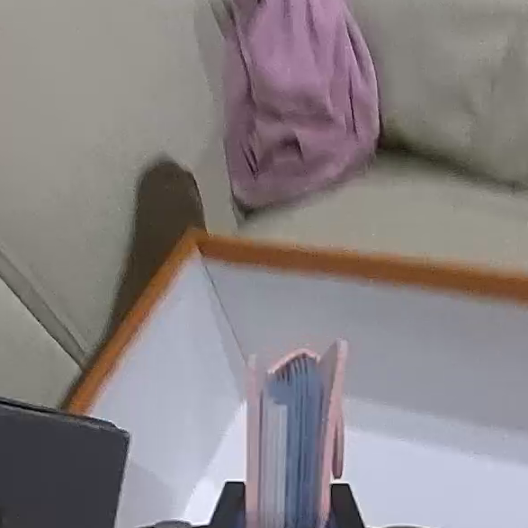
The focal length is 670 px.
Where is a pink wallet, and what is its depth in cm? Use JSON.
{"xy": [295, 499], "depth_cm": 11.4}
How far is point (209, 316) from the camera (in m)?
0.334
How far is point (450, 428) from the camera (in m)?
0.342
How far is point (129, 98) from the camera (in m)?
0.419
